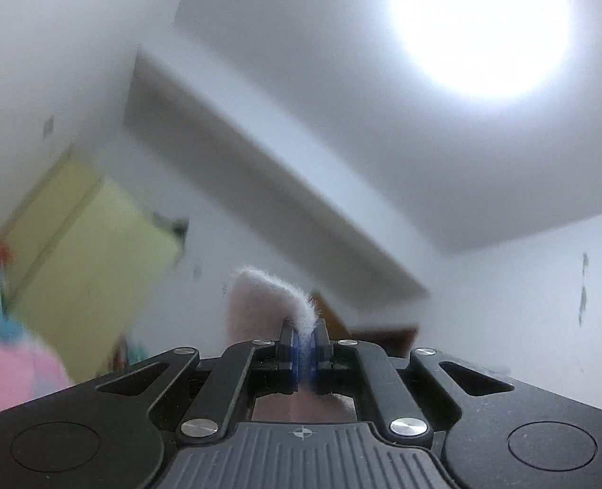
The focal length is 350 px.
[INFO] the spot at (111, 203) camera depth: 2.1 metres
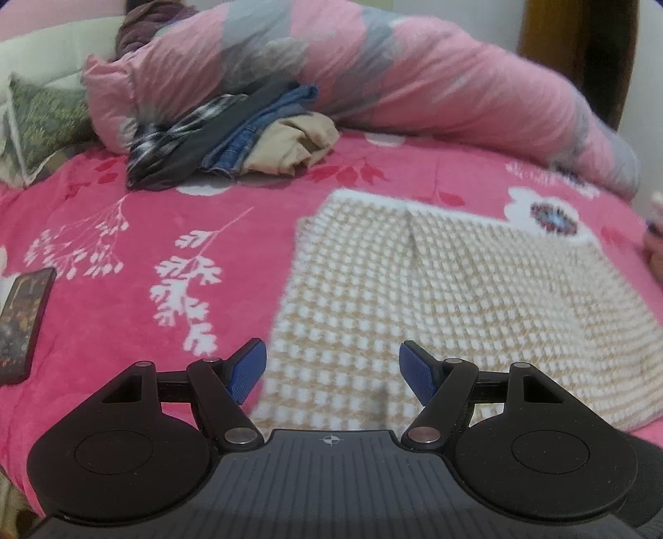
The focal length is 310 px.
[INFO] the spot at (347, 302) camera depth: 0.2 metres
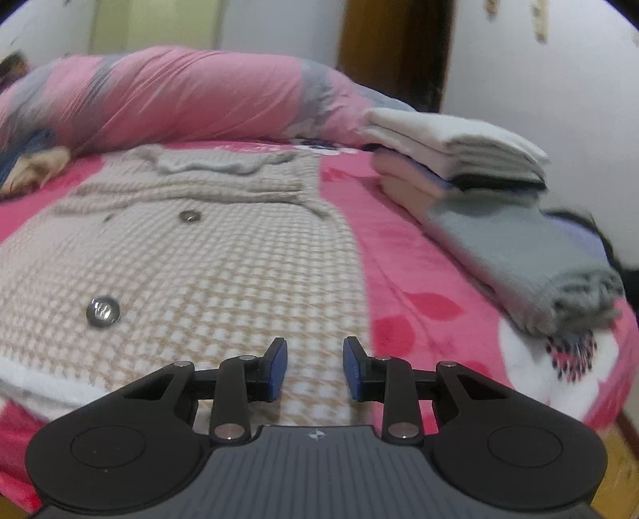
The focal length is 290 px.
[INFO] the spot at (523, 388) camera depth: 0.2 metres
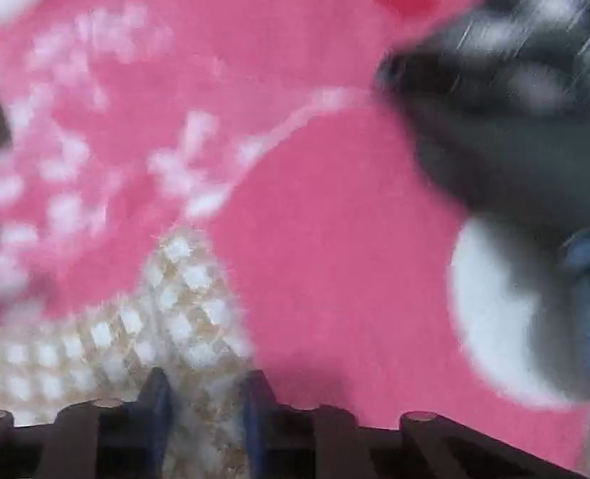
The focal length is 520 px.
[INFO] the spot at (313, 254) camera depth: 0.2 metres
